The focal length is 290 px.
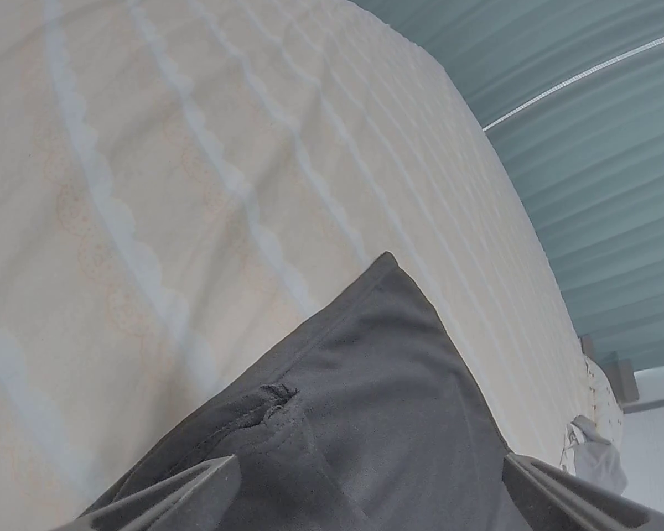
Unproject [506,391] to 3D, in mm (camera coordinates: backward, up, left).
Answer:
(-332, -172, -246)

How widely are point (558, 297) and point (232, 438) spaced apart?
1.249m

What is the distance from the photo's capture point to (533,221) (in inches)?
52.47

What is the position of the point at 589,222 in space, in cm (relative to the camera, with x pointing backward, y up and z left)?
(-114.2, 28.5, -129.8)

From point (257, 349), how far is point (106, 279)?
0.085 metres

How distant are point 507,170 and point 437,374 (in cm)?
148.2

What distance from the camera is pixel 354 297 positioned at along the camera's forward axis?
212mm

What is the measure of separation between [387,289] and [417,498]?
175mm

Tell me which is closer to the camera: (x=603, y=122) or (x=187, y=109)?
(x=187, y=109)

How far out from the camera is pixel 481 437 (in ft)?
0.800

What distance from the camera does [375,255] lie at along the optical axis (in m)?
0.254

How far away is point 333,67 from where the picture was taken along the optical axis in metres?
0.362

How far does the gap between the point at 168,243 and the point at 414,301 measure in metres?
0.196

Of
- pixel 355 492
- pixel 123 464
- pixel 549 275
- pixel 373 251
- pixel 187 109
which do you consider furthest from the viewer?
pixel 549 275

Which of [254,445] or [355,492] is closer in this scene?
[254,445]

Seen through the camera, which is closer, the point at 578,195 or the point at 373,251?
the point at 373,251

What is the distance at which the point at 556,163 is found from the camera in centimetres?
116.0

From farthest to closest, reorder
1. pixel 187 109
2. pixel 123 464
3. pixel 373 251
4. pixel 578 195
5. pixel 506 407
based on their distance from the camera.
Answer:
pixel 578 195, pixel 506 407, pixel 373 251, pixel 187 109, pixel 123 464

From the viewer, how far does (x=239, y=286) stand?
0.535ft

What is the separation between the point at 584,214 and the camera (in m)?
1.150

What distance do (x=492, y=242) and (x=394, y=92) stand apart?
33.3 cm

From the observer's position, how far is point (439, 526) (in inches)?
6.70

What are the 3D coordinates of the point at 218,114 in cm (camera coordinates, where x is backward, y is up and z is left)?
(-20.4, 11.5, 8.5)
